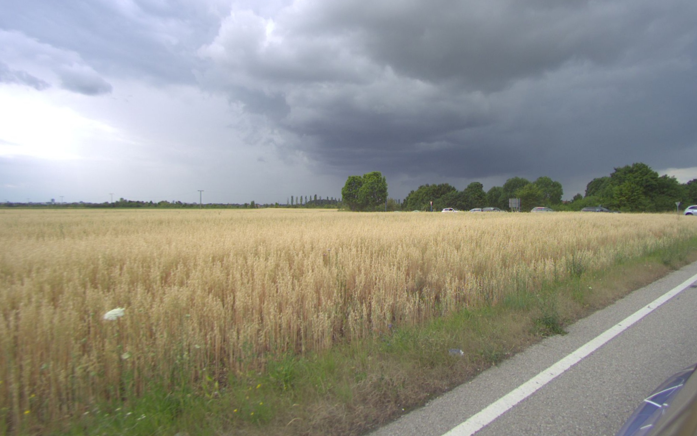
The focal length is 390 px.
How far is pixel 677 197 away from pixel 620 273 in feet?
277

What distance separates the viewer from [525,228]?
10.1 m

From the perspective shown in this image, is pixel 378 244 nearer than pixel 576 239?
Yes

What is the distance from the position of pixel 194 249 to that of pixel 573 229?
10.3 metres

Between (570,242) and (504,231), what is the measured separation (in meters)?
1.62

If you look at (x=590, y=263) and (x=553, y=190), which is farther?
(x=553, y=190)

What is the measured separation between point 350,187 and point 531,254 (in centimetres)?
7165

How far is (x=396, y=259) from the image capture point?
603cm

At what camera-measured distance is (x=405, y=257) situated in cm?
645

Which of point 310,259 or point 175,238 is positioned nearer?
point 310,259

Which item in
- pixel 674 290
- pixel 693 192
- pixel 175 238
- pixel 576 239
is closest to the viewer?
pixel 175 238

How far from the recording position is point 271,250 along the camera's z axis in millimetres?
5452

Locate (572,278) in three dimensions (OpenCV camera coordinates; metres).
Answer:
(4.14, 1.07, 7.32)

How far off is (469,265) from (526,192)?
76.8 metres

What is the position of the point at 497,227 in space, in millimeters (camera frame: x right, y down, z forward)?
(3493, 204, 9210)

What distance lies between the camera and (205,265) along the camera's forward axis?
5139 mm

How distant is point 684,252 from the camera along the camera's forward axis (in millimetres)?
10236

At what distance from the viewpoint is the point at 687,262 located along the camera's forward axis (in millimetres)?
9964

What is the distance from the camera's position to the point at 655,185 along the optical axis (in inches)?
2908

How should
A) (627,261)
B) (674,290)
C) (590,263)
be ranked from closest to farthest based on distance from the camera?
1. (674,290)
2. (590,263)
3. (627,261)

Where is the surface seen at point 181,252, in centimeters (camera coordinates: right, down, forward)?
(-205, 40, 477)

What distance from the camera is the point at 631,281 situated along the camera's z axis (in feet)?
23.9

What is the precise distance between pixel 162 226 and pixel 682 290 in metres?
10.2
